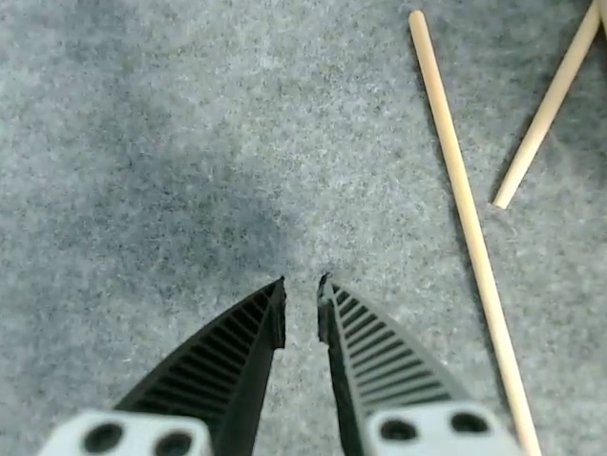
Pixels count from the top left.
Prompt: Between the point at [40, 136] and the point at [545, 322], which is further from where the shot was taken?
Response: The point at [40, 136]

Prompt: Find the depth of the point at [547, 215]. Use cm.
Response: 14.3 centimeters

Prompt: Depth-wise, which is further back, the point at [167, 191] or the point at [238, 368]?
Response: The point at [167, 191]

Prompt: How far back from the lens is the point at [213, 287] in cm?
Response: 16.1 centimeters

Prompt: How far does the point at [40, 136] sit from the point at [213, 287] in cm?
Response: 9.4 centimeters

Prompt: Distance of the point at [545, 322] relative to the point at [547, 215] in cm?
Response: 3.5 centimeters

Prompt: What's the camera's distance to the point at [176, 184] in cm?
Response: 16.5 centimeters

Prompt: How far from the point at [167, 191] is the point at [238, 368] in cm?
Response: 9.1 centimeters

